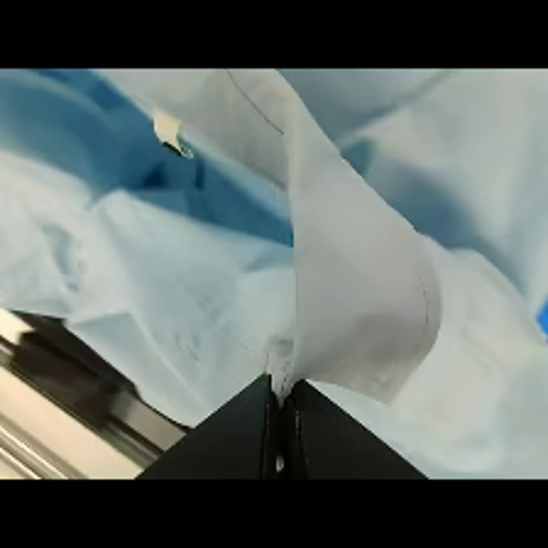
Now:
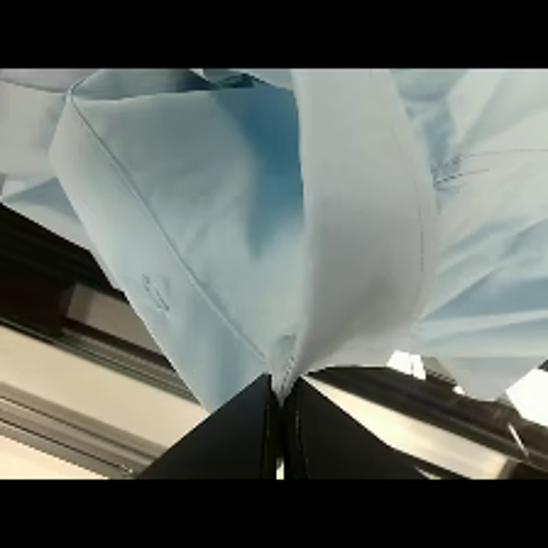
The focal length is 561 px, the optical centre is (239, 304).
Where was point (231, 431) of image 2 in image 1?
on the gripper
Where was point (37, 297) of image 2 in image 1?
[94, 395]
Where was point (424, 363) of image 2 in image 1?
hidden
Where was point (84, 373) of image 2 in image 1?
[115, 460]
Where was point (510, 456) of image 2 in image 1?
out of view
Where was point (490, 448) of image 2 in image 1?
out of view
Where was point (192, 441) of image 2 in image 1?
on the gripper
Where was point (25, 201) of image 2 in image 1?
[93, 332]
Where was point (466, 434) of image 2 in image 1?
out of view
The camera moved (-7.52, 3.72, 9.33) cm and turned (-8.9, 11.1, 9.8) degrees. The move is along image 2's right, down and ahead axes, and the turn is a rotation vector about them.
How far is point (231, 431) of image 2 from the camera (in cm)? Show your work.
Match in image 1: it moves with the camera, so can't triangulate
Estimated depth ≈ 11.7 cm
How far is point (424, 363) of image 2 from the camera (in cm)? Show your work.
Match in image 1: hidden, so can't triangulate
Estimated depth ≈ 34.9 cm
